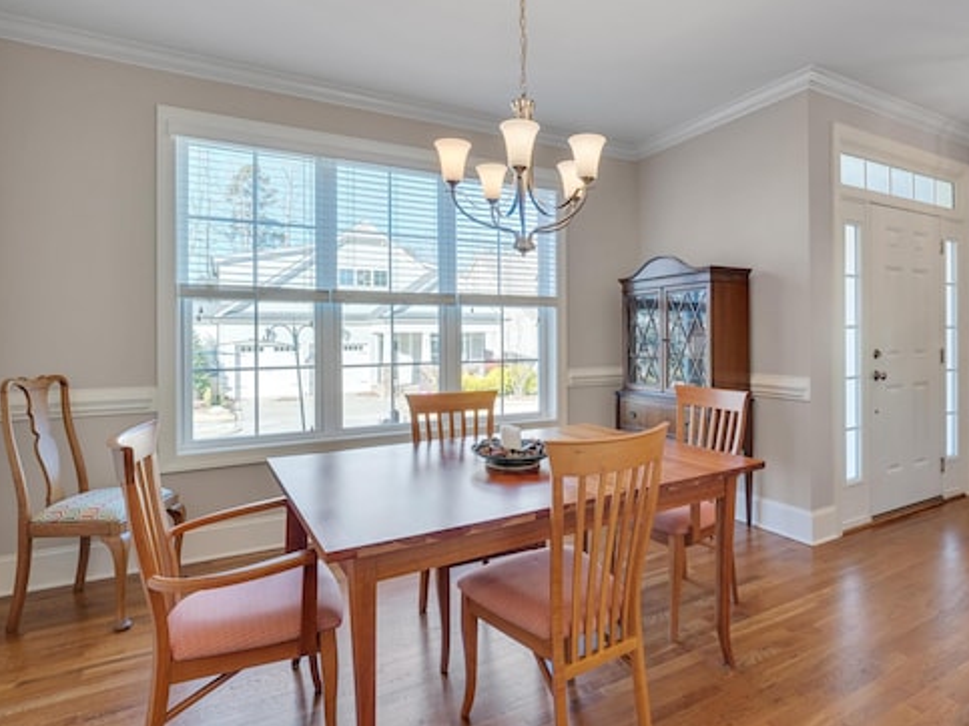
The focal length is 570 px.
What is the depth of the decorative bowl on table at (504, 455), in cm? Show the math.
Opposite edges: (471, 449), (545, 454)
Real span ≈ 27.1 cm
Apparent span = sqrt((545 - 471)^2 + (454 - 449)^2) = 74 px
Depth = focal length * real span / apparent span = 570 * 27.1 / 74 = 208.7 cm
